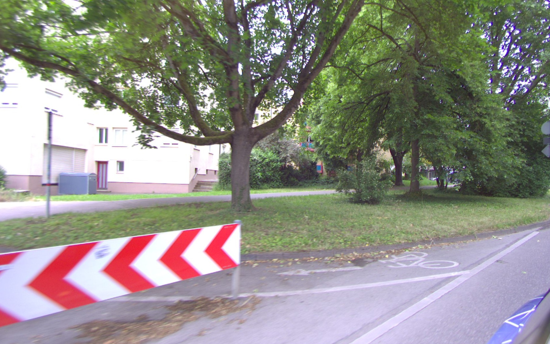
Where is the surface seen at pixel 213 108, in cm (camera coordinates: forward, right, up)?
(650, -134, 131)

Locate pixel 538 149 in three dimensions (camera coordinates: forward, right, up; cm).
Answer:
(1723, 1497, 121)

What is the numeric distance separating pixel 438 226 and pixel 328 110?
922 centimetres

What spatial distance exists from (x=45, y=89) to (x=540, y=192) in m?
29.8

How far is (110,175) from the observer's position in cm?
2258

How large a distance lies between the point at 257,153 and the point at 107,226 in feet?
58.3

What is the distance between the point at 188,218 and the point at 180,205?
268 cm

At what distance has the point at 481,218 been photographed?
8638 mm

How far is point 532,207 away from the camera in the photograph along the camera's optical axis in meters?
11.6

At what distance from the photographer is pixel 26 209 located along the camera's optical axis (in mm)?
10145

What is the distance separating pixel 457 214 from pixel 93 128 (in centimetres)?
2385

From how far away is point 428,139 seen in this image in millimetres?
11551

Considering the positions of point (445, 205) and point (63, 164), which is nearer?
point (445, 205)

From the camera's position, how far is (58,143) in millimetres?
19281

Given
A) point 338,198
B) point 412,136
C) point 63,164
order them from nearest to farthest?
point 412,136
point 338,198
point 63,164

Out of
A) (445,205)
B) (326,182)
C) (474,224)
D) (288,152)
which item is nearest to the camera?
(474,224)

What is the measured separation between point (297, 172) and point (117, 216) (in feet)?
68.8

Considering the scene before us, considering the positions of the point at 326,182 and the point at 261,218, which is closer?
the point at 261,218

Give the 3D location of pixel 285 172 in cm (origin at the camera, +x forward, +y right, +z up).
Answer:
(2660, 91, -8)

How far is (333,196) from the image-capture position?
1518 cm

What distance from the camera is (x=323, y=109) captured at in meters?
15.1

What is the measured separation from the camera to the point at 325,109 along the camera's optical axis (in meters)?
15.2

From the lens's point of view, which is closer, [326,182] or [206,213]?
[206,213]
